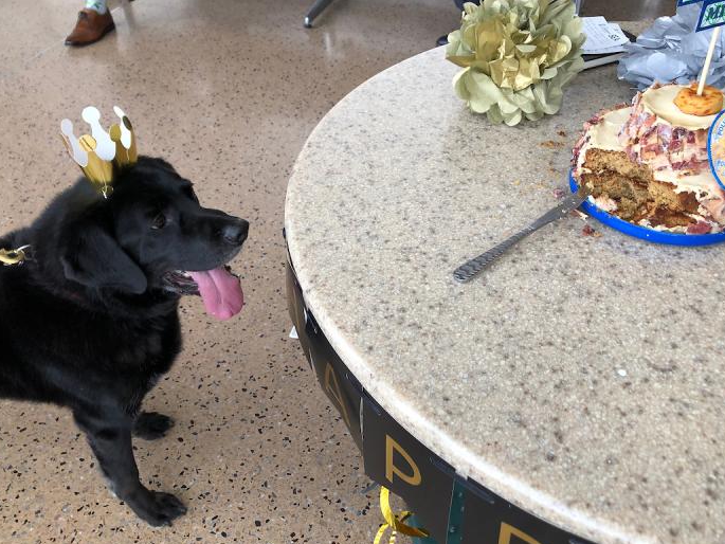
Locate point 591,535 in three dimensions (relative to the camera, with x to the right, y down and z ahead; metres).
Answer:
(0.21, 0.24, 0.59)

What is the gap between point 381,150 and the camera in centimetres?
107

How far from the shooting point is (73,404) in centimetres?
124

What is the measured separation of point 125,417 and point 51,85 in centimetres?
220

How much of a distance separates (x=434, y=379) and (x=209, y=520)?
88cm

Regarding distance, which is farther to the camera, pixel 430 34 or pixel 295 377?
pixel 430 34

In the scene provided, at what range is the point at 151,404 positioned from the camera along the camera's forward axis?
1.62 metres

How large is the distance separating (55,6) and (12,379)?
10.2 feet

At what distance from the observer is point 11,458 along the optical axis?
60.2 inches

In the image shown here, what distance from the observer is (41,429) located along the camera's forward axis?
1588mm

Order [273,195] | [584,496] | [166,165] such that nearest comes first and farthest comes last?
[584,496] → [166,165] → [273,195]

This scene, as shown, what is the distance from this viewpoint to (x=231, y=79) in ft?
9.63

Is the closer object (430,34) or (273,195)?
(273,195)

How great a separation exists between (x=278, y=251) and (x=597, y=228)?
125cm

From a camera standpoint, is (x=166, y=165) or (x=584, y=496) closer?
(x=584, y=496)

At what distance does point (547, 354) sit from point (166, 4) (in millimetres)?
3532

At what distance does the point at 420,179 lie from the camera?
1.01 m

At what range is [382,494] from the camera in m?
1.08

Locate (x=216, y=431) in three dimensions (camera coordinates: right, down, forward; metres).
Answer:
(-0.35, 0.38, 1.57)

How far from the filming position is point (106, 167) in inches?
41.2

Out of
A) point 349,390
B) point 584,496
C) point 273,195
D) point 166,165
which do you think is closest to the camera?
point 584,496

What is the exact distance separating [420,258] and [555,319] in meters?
0.19

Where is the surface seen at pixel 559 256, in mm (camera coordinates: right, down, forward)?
(267, -21, 872)
